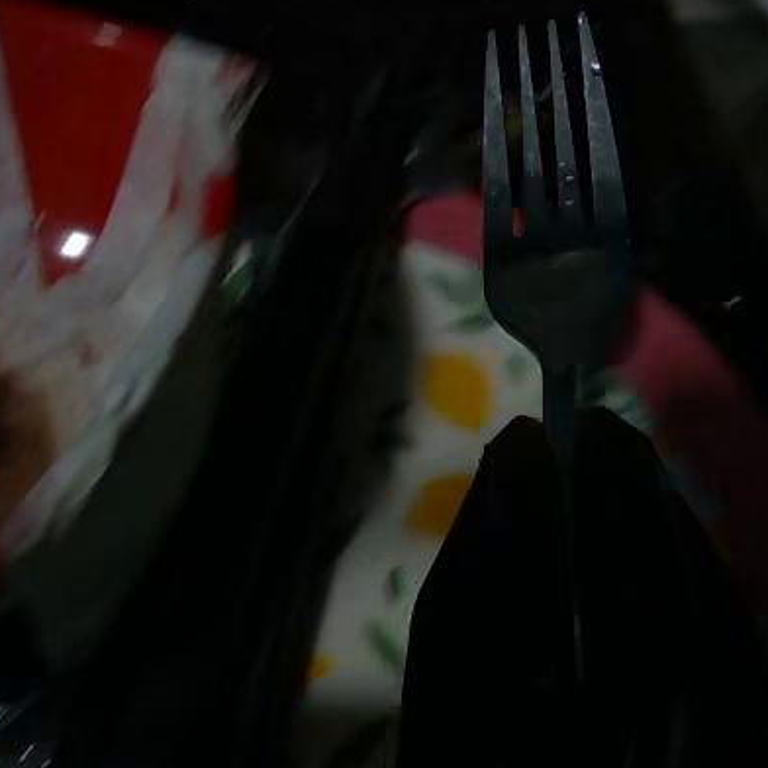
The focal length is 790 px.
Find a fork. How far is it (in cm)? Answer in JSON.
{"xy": [561, 285], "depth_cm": 13.0}
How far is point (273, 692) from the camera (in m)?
0.108
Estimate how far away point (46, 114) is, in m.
0.148
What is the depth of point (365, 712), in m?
0.121
